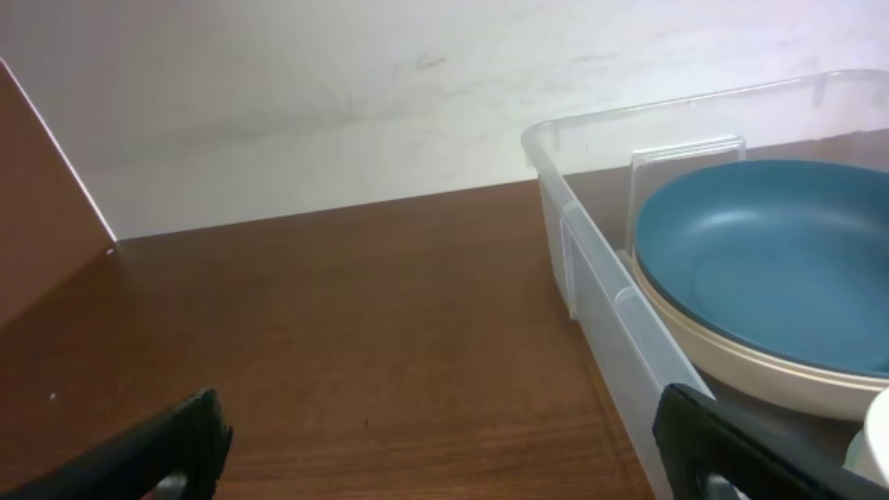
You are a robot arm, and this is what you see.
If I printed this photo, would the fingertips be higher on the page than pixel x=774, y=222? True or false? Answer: False.
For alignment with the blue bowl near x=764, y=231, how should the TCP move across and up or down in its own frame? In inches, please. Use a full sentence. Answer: The alignment correction needed for the blue bowl near x=764, y=231 in the gripper's frame is 9.7 inches right and 2.6 inches down.
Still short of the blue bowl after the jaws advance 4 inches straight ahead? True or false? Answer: True
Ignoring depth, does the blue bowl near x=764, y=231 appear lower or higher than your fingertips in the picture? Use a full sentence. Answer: In the picture, the blue bowl near x=764, y=231 appears higher than the fingertips.
